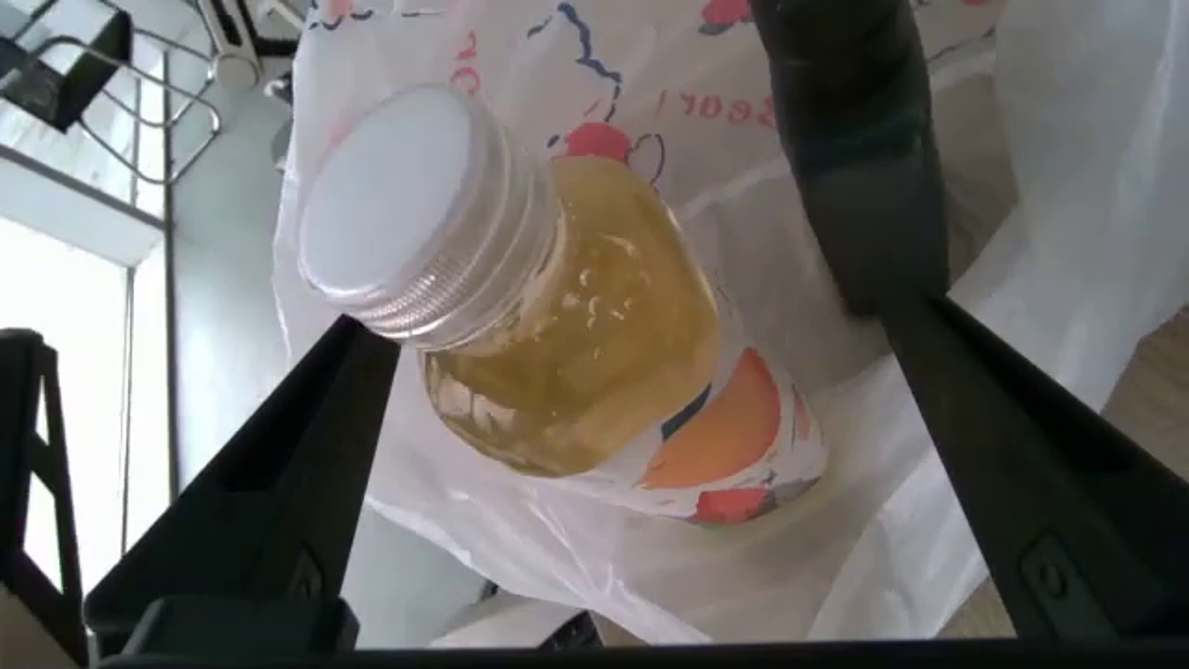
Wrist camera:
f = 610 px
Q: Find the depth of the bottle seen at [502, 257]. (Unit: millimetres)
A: Its depth is about 90 millimetres.
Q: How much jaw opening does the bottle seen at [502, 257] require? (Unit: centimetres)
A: Something like 5.8 centimetres.
